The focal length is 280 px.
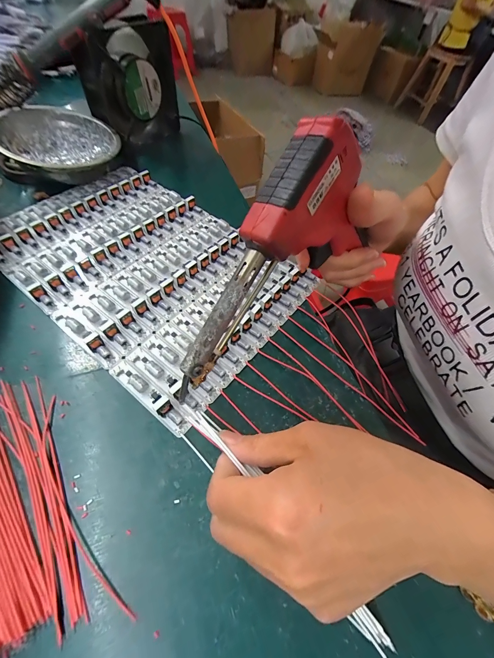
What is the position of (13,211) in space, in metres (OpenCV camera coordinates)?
(-0.256, -0.129, 0.303)

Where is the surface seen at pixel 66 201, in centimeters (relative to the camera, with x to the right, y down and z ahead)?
(-20.1, -14.2, 30.9)

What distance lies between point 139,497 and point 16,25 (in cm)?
82.2

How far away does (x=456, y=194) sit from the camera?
0.217 m

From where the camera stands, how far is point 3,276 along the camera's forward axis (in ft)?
0.813

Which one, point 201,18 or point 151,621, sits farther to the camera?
point 201,18

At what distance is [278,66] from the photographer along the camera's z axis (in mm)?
2123

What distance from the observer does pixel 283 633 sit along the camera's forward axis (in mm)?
137

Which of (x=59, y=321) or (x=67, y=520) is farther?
(x=59, y=321)

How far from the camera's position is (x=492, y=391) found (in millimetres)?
187

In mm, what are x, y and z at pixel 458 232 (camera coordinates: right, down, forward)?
(160, -73, 209)

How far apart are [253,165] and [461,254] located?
1.003 metres

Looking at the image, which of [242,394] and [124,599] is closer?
[124,599]

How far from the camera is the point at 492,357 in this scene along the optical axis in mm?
185

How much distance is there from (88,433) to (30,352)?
8.3 cm

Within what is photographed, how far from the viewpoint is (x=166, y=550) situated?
152mm

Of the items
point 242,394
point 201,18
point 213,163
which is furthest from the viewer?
point 201,18

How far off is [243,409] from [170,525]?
0.080 metres

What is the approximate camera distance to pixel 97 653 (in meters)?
0.130

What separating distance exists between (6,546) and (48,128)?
0.443 m

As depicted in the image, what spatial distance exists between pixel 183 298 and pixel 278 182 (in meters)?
0.130

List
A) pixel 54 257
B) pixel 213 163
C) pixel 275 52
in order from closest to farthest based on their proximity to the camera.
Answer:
pixel 54 257 → pixel 213 163 → pixel 275 52

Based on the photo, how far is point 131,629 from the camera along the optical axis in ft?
0.442
